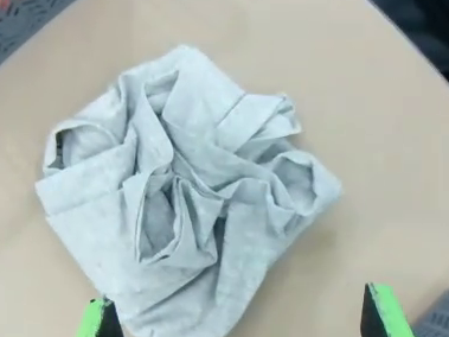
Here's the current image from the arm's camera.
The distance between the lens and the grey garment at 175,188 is 12 in.
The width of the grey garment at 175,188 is 8 in.
